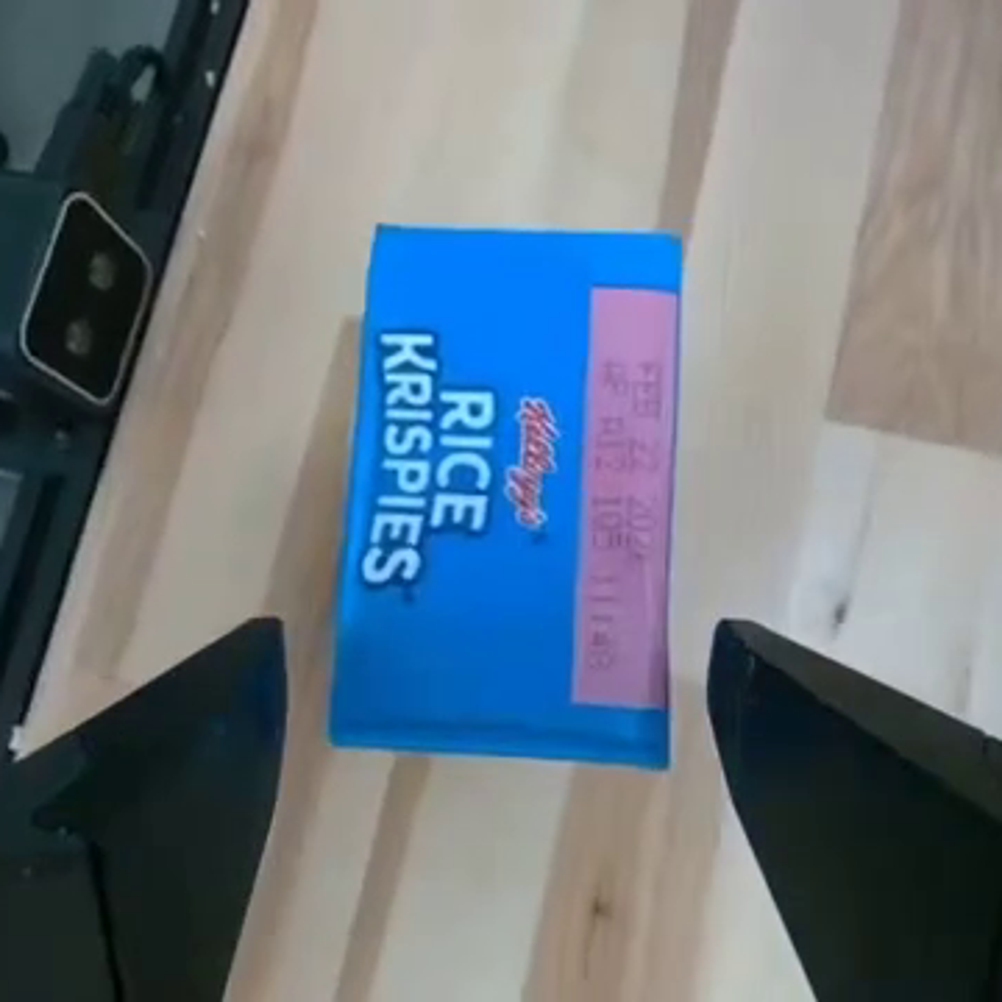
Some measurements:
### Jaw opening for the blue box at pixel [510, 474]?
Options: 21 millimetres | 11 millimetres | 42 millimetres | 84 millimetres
42 millimetres

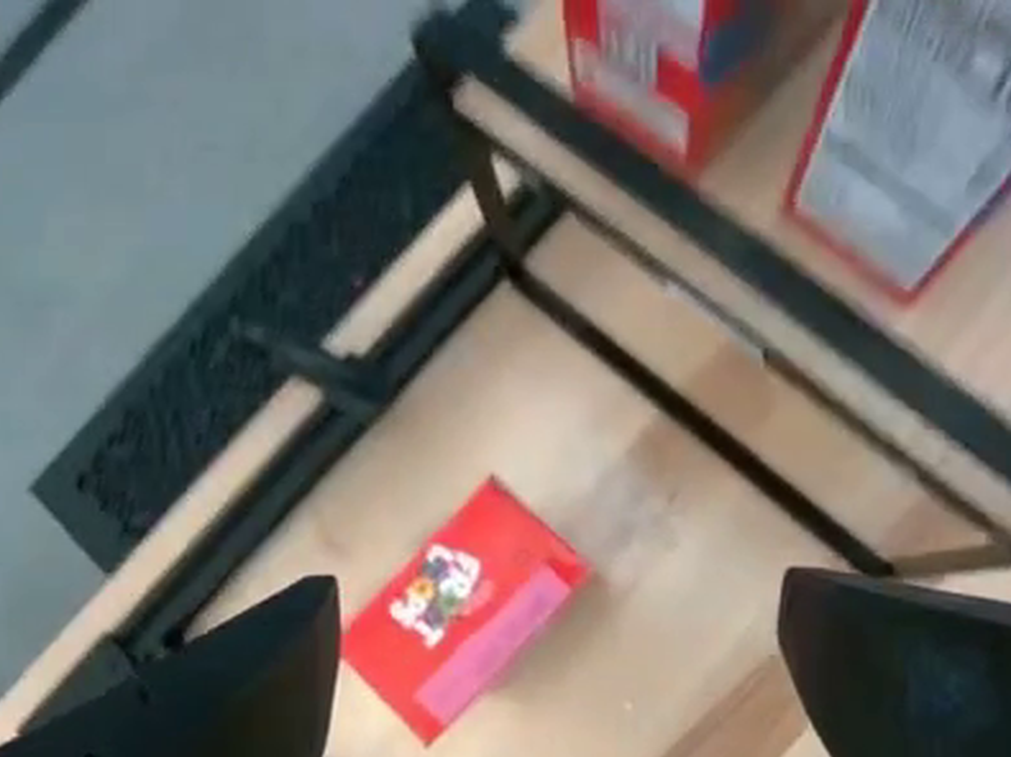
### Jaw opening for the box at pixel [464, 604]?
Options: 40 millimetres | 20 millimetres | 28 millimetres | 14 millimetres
40 millimetres

